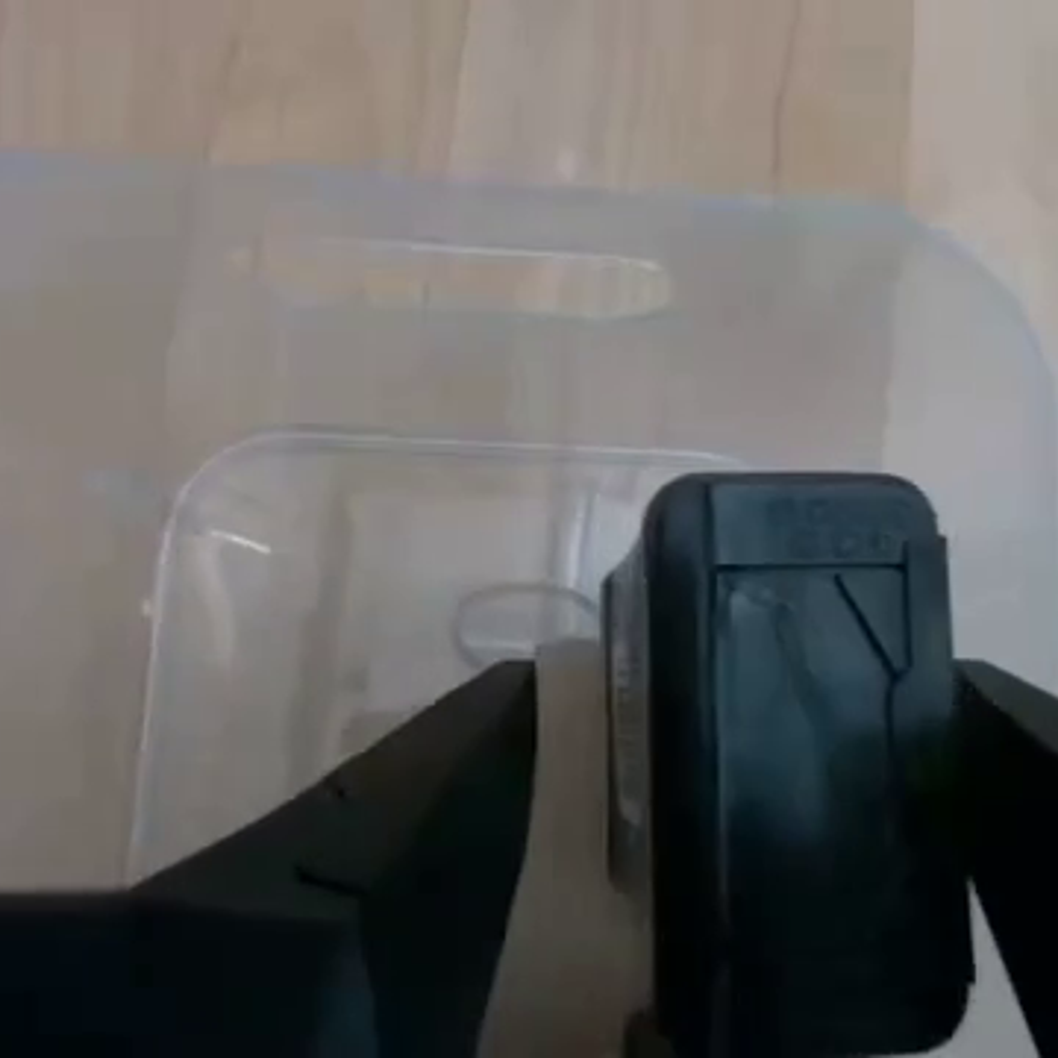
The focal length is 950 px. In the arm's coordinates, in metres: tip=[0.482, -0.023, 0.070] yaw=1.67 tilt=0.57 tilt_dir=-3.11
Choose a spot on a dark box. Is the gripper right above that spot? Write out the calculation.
Dark box: at (792, 768)
Spot straight below the gripper: (743, 694)
Gap right in the picture ~ 0.002 m
Gap up in the picture ~ -0.008 m
Picture right, in the arm's axes = (cos(yaw), sin(yaw)) = (cos(1.67), sin(1.67)) = (-0.099, 0.995)
Picture up, in the arm's axes = (-sin(yaw), cos(yaw)) = (-0.995, -0.099)
Move = gap right * picture right + gap up * picture up = 0.002 * (-0.099, 0.995) + (-0.008) * (-0.995, -0.099) = (0.008, 0.003) m
Goal = tip + move = (0.482, -0.023) + (0.008, 0.003) = (0.490, -0.020) m
Distance to move = sqrt(0.008**2 + 0.003**2) = 0.009 m
Lined up (within 0.02 m)? 0.009 < 0.02, so yes
